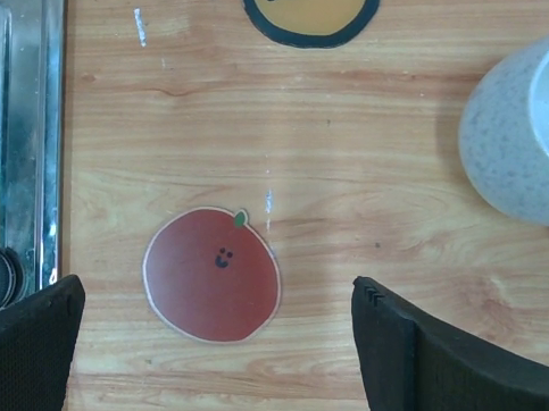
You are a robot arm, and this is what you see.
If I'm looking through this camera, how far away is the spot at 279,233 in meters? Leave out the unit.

0.305

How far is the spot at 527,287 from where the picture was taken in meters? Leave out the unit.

0.300

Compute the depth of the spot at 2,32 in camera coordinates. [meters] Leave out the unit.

0.319

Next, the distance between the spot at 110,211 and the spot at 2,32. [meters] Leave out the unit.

0.144

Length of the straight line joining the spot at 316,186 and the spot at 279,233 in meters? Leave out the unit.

0.037

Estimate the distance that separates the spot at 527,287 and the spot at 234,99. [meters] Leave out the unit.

0.212

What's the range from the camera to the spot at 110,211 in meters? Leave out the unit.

0.308

